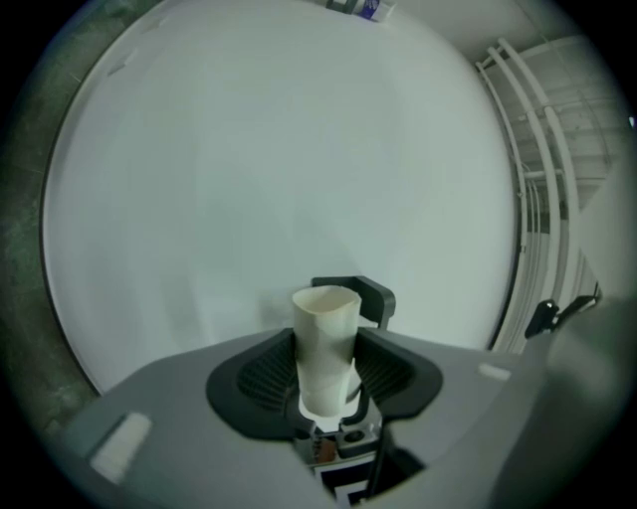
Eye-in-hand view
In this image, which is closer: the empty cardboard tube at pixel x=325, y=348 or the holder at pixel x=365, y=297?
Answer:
That would be the empty cardboard tube.
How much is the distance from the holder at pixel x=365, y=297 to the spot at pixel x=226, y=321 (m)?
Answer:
The distance is about 0.234 metres.
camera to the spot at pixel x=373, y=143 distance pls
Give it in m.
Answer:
About 0.235 metres.
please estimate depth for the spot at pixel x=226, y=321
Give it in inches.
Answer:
About 8.7 inches.
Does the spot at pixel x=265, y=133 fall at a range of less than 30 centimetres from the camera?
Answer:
yes
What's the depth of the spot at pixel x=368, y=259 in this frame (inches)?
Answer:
Maybe 10.1 inches.
